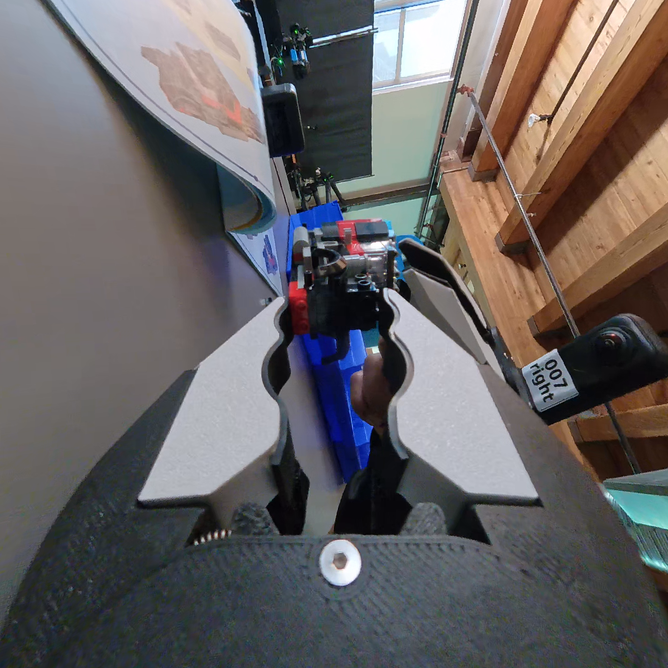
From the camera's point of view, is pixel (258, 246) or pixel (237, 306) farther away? Pixel (258, 246)
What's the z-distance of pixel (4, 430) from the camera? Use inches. 2.5 in
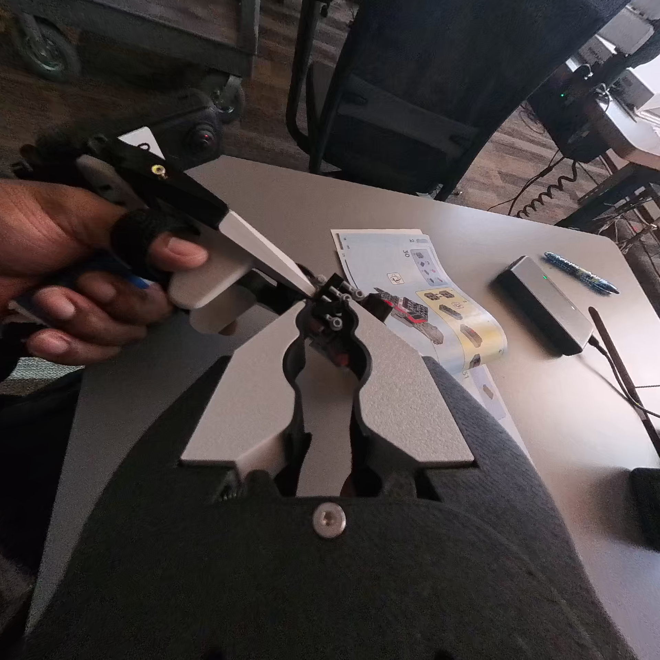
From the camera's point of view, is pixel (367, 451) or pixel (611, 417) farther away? Pixel (611, 417)
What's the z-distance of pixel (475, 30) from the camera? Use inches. 21.8 in
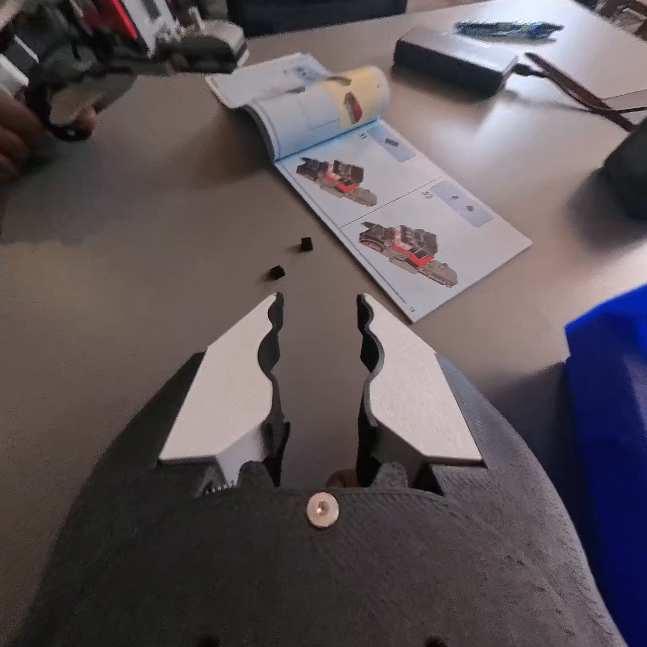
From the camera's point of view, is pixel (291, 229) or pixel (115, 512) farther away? Pixel (291, 229)
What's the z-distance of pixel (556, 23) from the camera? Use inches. 15.1 in
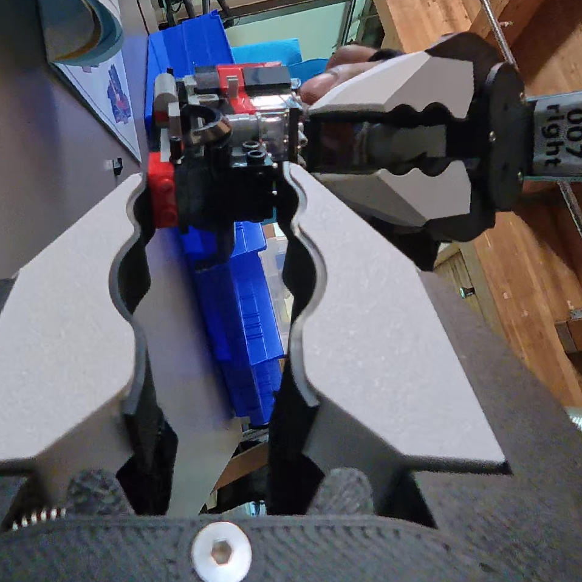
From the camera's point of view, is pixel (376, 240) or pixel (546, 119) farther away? Pixel (546, 119)
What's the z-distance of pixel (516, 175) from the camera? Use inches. 10.4 in
